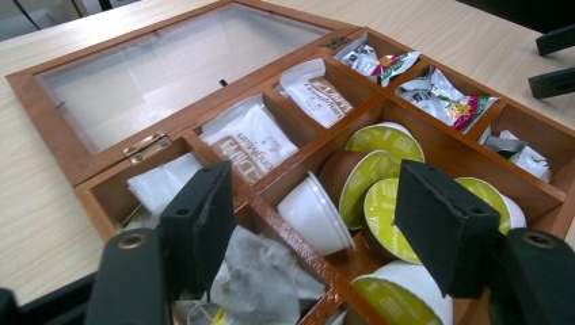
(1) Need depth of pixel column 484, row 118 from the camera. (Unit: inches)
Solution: Pixel column 484, row 118 sits about 8 inches away.
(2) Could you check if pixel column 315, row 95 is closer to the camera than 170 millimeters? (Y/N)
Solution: N
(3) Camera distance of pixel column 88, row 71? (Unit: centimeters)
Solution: Somewhere near 27 centimeters.
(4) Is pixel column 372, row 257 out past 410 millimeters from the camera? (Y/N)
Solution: N
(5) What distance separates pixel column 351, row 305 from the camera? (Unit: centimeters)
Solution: About 13 centimeters.
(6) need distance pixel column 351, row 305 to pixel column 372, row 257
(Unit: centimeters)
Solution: ~6 centimeters
